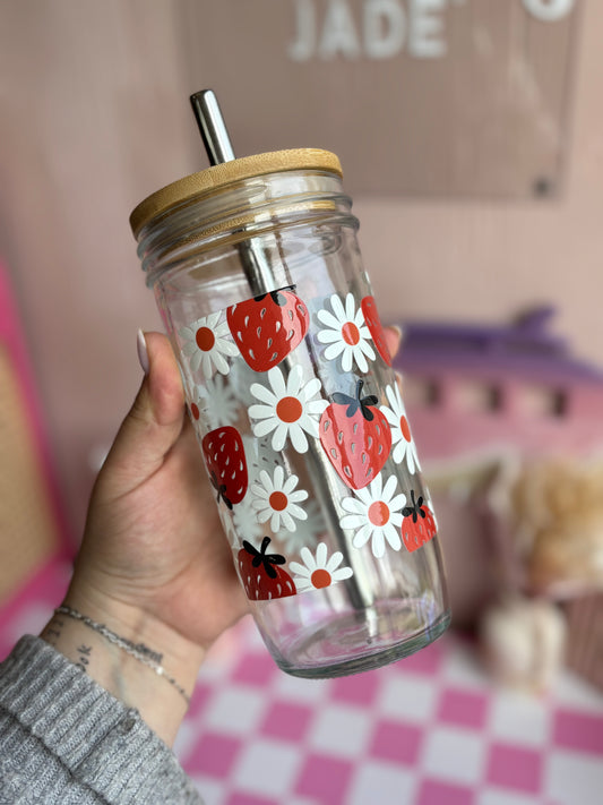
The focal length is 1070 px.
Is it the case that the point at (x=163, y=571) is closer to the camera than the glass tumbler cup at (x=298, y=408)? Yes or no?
No
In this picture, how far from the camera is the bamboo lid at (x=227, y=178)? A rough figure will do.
37 centimeters
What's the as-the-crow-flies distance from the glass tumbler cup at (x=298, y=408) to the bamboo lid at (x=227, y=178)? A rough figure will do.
9 centimeters
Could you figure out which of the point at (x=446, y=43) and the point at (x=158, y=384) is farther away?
The point at (x=446, y=43)
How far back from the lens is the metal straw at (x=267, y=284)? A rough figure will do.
40 centimeters
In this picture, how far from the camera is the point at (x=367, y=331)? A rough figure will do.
41 centimeters
